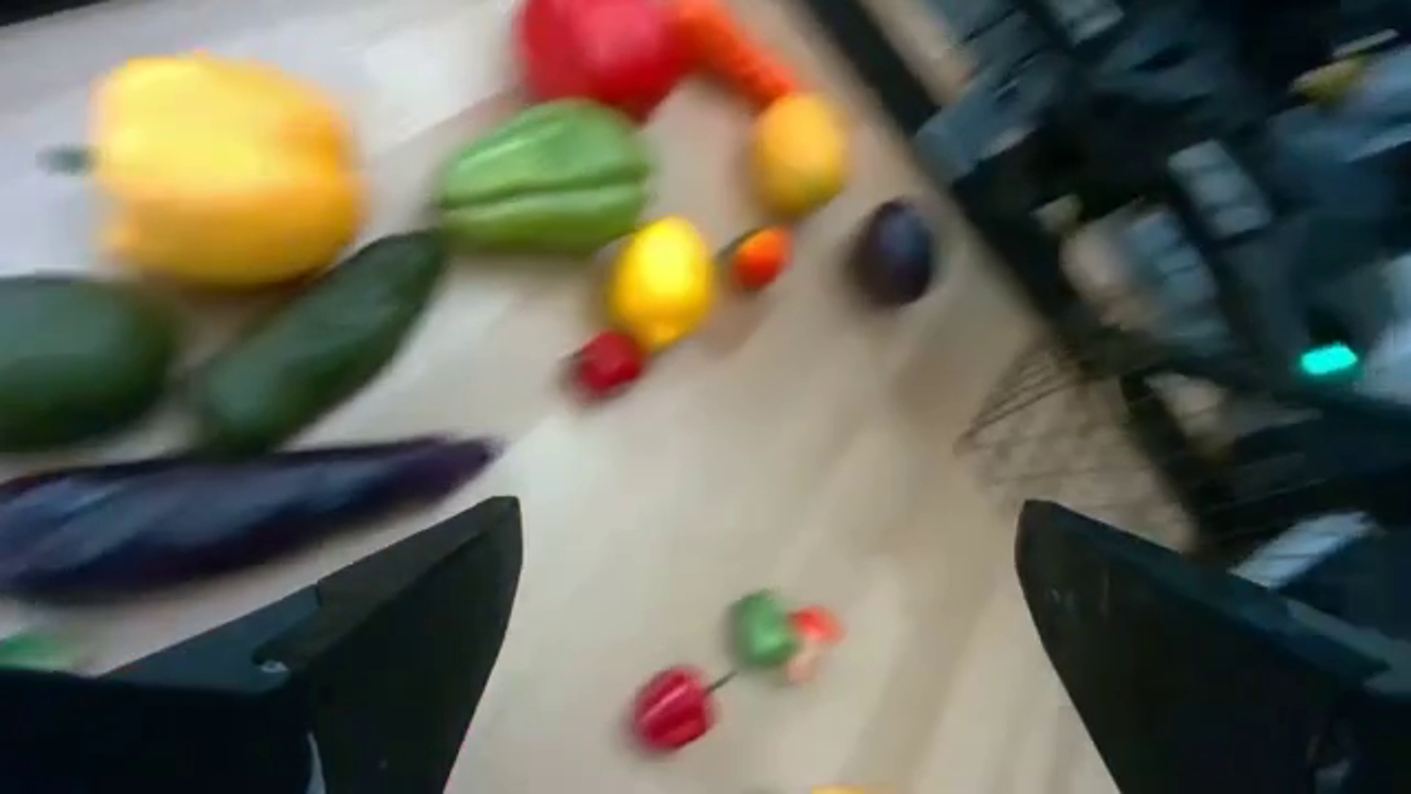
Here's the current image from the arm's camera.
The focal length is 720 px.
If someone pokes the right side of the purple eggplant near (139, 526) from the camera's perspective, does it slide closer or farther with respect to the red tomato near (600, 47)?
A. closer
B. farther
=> B
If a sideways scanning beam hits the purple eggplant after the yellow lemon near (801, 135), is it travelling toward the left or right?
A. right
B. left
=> B
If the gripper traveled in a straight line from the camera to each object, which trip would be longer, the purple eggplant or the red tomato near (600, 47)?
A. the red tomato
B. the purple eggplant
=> A
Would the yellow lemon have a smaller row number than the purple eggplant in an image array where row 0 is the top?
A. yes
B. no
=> A
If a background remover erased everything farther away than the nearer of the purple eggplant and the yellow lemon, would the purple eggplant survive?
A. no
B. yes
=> B
